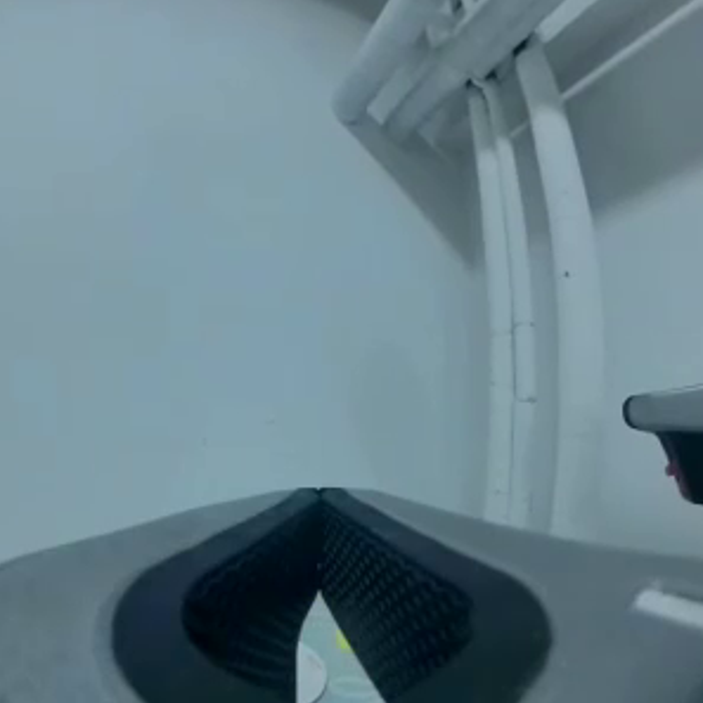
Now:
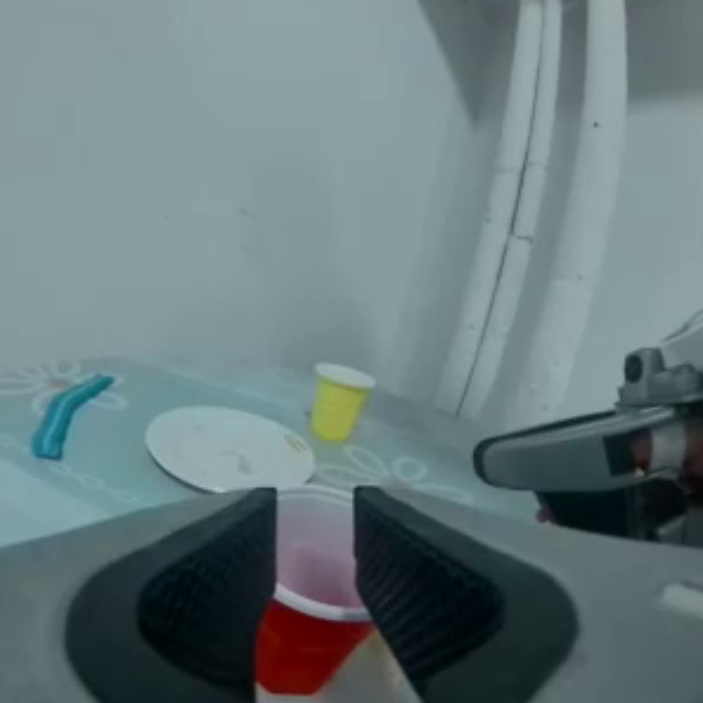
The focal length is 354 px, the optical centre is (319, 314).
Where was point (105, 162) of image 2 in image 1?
[146, 404]
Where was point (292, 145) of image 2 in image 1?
[302, 353]
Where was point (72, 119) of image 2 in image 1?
[113, 373]
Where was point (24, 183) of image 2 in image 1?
[83, 430]
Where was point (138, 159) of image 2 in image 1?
[173, 398]
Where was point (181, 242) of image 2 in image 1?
[220, 460]
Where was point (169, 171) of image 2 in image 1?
[200, 403]
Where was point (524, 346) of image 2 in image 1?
[549, 504]
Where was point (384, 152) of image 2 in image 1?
[388, 330]
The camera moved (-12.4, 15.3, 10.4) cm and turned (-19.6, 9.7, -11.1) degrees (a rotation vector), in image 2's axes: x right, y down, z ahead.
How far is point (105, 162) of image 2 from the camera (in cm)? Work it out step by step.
Same point in image 1: (146, 404)
Lens distortion: too large to triangulate
Depth by eye ≈ 58.3 cm
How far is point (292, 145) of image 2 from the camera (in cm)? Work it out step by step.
Same point in image 1: (302, 353)
Lens distortion: too large to triangulate
Depth by eye ≈ 76.6 cm
